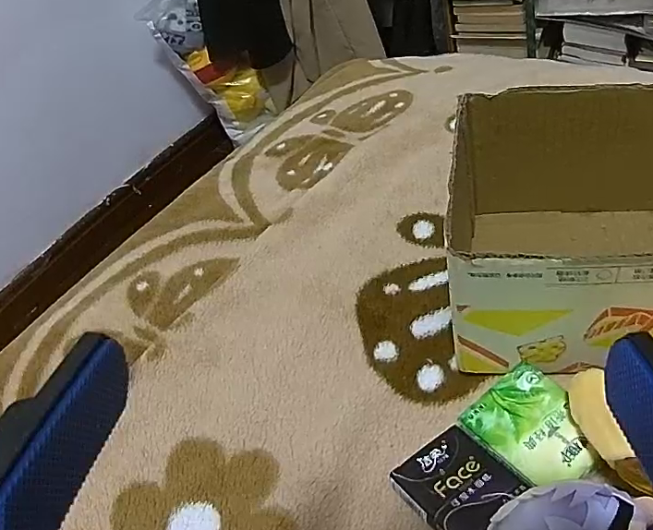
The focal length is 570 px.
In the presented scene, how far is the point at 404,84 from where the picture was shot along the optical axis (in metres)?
0.657

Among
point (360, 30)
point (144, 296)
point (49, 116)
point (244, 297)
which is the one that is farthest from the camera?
point (360, 30)

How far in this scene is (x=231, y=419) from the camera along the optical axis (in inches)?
14.11

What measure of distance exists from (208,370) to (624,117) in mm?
334

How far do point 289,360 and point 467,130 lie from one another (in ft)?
0.634

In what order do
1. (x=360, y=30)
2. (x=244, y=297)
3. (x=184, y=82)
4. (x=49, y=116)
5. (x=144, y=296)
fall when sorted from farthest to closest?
(x=184, y=82), (x=360, y=30), (x=49, y=116), (x=144, y=296), (x=244, y=297)

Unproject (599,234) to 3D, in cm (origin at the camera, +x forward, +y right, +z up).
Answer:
(38.6, 20.0, 1.7)

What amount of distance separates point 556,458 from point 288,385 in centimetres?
17.6

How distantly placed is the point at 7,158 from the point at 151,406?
0.936 metres

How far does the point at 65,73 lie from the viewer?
1.101 metres

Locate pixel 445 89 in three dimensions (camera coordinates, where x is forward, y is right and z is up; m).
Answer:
(0.611, 0.134, 0.197)

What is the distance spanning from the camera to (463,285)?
281mm

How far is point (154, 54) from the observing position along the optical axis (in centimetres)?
125.9

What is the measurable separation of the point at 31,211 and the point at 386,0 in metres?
0.954

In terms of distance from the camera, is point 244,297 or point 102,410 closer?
point 102,410

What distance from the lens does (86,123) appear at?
1.187m

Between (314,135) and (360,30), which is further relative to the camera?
(360,30)

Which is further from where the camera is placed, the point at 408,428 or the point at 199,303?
the point at 199,303

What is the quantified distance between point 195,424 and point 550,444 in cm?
21.8

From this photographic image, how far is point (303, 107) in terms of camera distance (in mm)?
677

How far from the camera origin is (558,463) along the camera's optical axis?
262 millimetres

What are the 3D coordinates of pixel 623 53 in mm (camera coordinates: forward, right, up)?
(1071, 657, 450)

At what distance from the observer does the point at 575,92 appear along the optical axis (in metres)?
0.333
